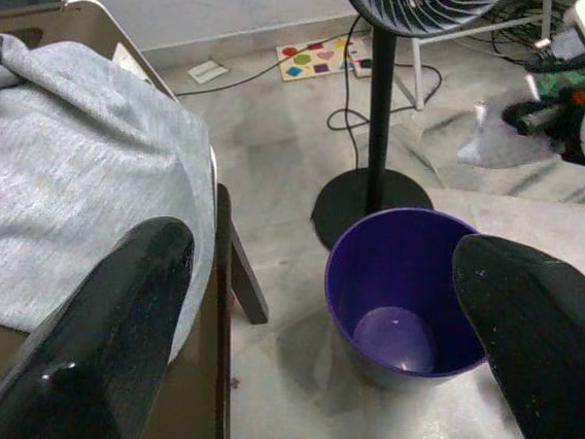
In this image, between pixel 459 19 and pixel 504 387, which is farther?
pixel 459 19

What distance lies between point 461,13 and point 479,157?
23.8 cm

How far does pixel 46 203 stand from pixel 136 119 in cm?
8.0

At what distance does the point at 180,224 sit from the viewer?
3.86 inches

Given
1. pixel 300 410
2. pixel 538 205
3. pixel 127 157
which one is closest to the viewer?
pixel 127 157

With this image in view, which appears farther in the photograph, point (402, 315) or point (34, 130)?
point (402, 315)

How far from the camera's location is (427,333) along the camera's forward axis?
0.840 meters

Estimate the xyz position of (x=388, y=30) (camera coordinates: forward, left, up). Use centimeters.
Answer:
(50.4, -11.6, 22.8)

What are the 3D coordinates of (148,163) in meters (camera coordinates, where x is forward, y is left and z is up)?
(0.231, 0.079, 0.031)

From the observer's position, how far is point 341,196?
40.85 inches

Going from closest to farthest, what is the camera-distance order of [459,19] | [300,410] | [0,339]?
1. [0,339]
2. [459,19]
3. [300,410]

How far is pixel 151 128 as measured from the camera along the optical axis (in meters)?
0.270

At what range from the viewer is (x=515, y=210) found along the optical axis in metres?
1.004

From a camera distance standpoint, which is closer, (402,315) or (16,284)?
(16,284)

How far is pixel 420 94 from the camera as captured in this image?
47.34 inches

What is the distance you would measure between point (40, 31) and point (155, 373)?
0.325 metres

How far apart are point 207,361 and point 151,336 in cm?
25.1

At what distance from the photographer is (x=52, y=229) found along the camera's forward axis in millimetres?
192

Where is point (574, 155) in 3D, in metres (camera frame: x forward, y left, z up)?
(0.303, -0.204, 0.047)

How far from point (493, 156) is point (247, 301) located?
56.5 cm

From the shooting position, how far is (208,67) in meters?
1.403

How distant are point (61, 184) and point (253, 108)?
3.690 ft

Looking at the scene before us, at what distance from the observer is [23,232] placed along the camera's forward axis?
0.614ft
